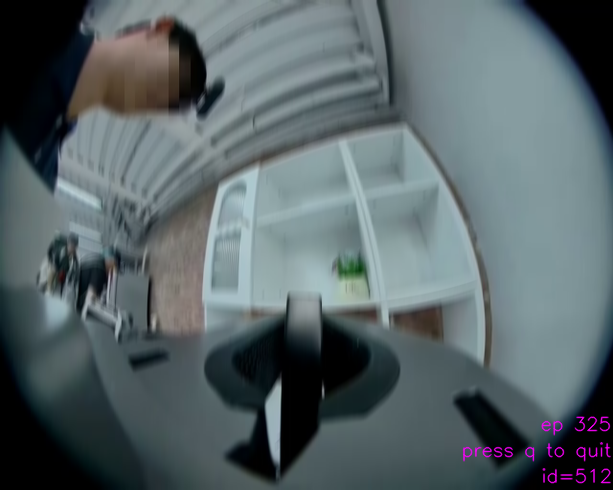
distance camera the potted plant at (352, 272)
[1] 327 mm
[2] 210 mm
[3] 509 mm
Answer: [3]
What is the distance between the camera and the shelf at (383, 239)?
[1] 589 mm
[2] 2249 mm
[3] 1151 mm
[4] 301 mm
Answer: [1]
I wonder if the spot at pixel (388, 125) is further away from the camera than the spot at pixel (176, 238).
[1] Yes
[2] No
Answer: [2]
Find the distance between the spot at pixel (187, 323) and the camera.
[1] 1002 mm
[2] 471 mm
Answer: [1]
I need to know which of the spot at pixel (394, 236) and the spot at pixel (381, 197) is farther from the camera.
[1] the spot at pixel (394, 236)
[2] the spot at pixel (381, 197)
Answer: [1]
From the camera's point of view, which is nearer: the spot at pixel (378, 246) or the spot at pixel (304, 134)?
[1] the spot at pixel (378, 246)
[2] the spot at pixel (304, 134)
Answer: [1]
